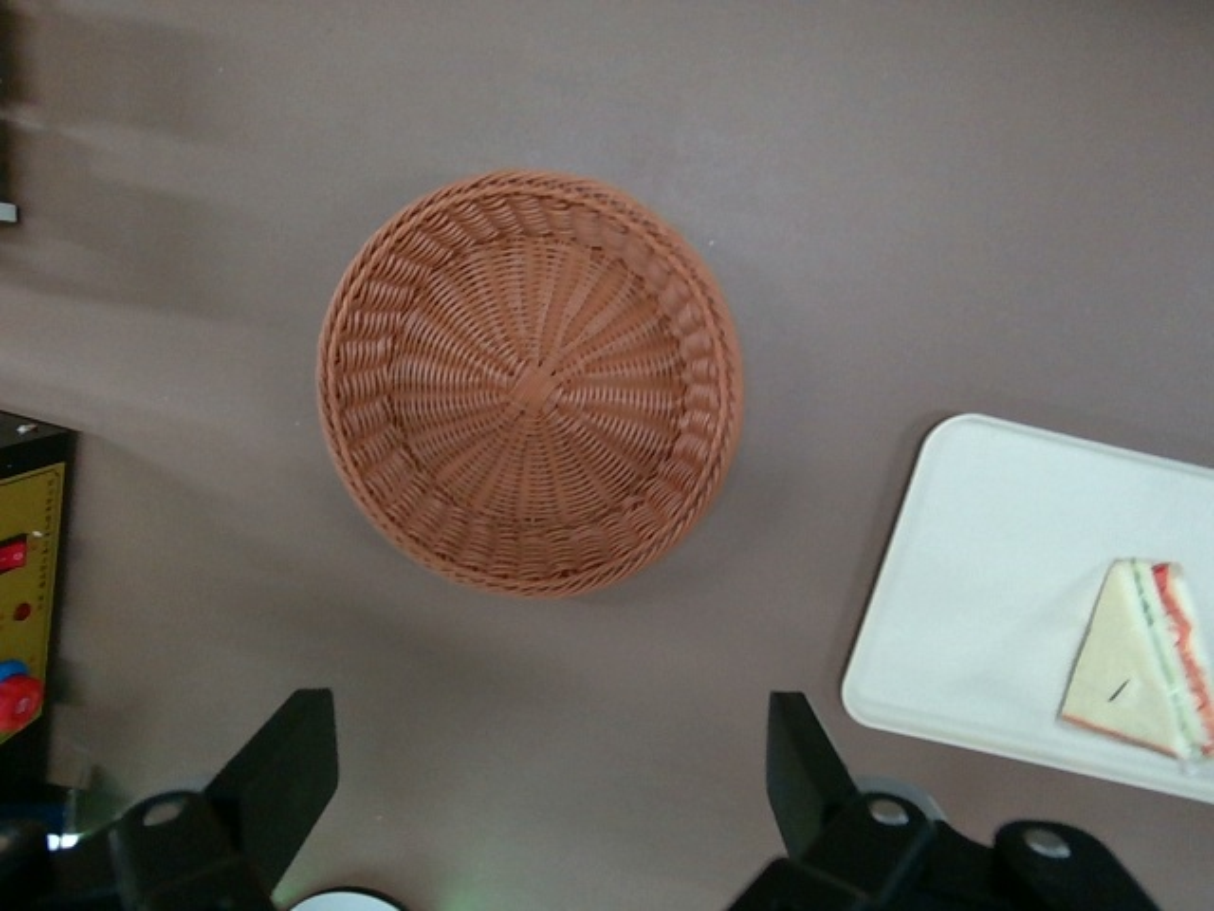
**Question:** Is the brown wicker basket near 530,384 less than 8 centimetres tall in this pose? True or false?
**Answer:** True.

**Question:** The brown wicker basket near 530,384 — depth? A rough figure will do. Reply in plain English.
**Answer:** The image puts the brown wicker basket near 530,384 at a depth of 54 centimetres.

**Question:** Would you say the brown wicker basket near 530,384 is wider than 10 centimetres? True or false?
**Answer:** True.

